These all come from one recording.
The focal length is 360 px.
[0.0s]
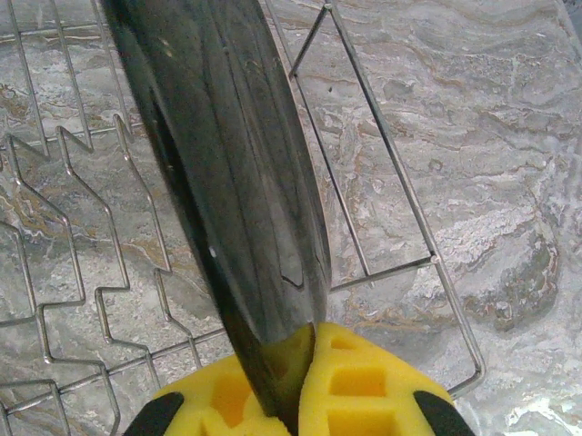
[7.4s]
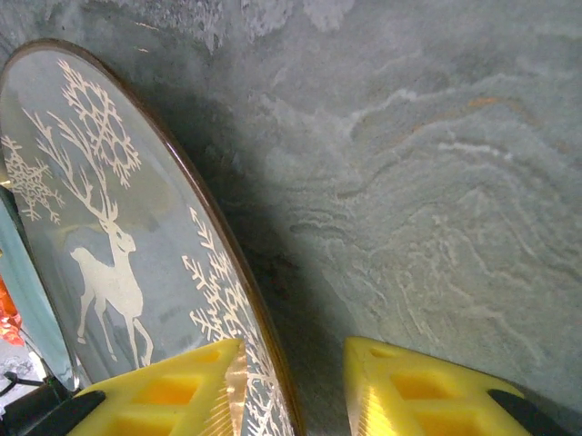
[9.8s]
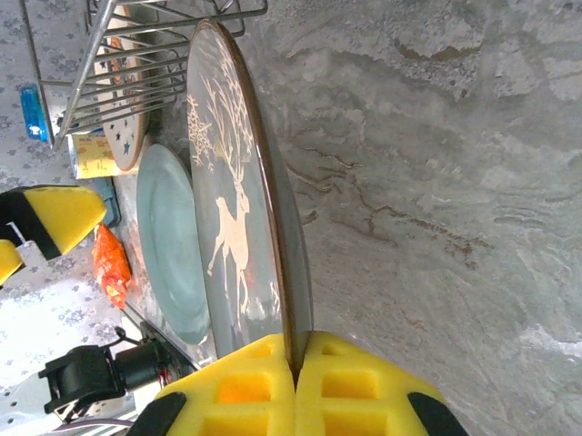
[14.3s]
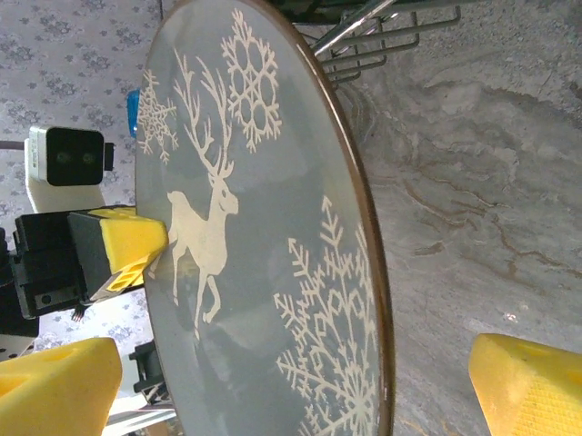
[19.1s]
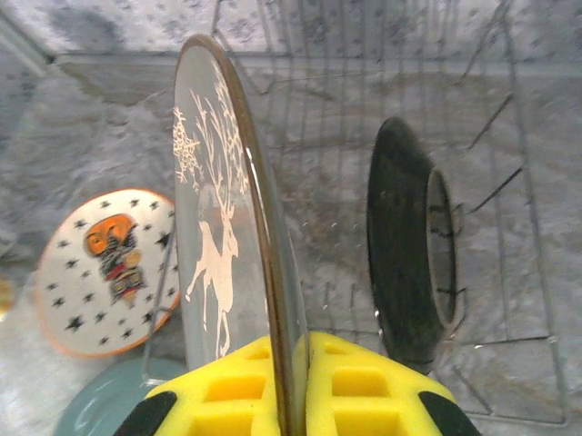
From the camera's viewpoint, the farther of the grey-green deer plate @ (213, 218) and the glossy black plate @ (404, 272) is the glossy black plate.
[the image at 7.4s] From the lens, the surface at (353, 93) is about 6.9 cm away.
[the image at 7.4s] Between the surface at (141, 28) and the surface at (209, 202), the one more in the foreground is the surface at (209, 202).
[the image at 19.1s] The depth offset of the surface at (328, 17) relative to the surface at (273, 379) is 42.0 cm.
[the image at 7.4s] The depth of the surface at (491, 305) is 6.4 cm.
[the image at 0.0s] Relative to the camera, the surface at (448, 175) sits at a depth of 31.8 cm.
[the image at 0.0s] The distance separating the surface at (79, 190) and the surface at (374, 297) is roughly 22.9 cm.
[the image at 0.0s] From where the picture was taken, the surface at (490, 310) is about 29.6 cm away.
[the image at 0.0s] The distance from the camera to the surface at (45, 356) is 21.7 cm.
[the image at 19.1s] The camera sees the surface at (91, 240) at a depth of 48.6 cm.
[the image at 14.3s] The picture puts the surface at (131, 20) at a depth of 73.9 cm.
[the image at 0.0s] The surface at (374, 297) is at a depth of 27.5 cm.
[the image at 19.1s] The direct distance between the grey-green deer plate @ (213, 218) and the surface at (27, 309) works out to 46.7 cm.
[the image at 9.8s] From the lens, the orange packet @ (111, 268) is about 64.4 cm away.
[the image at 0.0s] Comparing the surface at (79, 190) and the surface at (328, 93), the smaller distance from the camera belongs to the surface at (79, 190).
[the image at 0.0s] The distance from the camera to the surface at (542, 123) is 36.0 cm.
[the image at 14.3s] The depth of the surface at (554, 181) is 16.2 cm.
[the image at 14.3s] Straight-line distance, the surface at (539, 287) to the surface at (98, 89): 81.3 cm.
